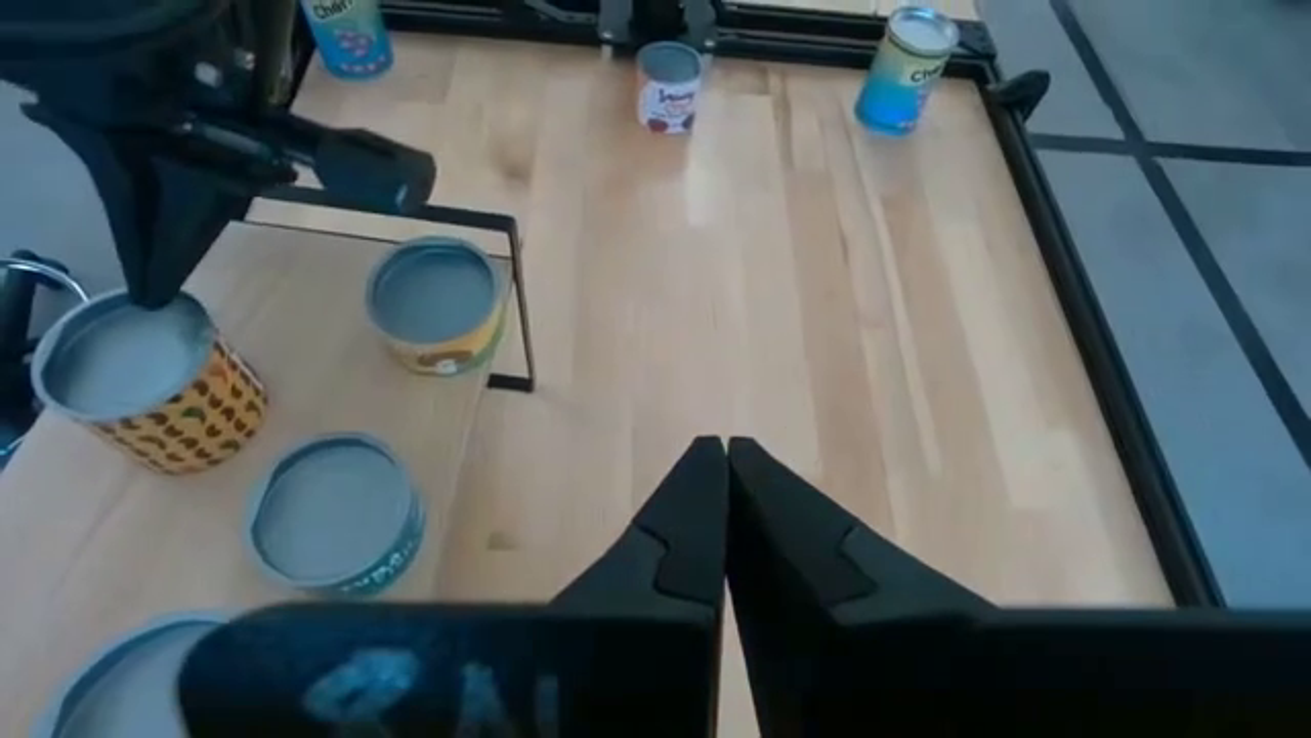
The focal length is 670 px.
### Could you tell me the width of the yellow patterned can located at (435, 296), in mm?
Maybe 66 mm.

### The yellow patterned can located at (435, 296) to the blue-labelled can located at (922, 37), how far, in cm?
Straight line: 53.8 cm.

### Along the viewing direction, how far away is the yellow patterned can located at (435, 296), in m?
0.329 m from the camera.

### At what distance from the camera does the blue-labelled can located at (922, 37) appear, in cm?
I'd estimate 61.9 cm.

